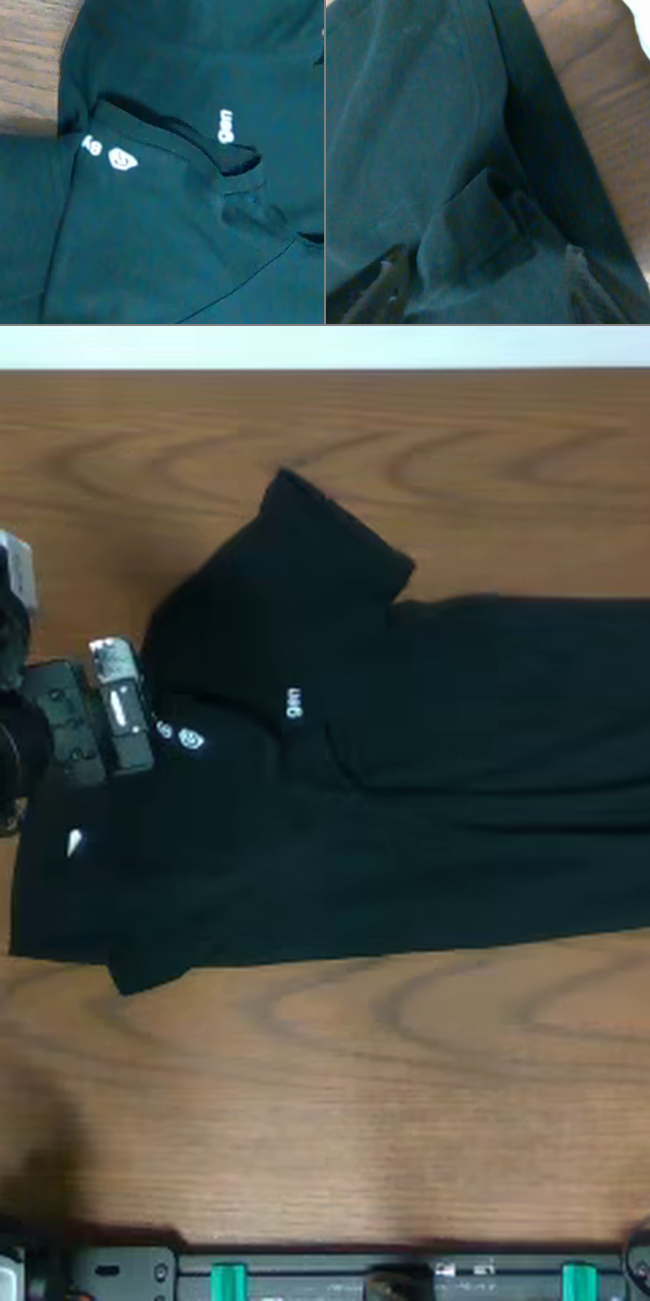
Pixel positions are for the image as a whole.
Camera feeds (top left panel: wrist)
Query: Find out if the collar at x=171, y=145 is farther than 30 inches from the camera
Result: No.
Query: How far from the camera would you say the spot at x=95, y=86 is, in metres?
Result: 0.347
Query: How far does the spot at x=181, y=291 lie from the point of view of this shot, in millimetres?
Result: 338
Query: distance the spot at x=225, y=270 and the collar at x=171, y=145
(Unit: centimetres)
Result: 9.5
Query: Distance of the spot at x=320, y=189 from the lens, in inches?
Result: 15.4
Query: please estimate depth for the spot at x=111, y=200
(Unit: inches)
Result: 13.2
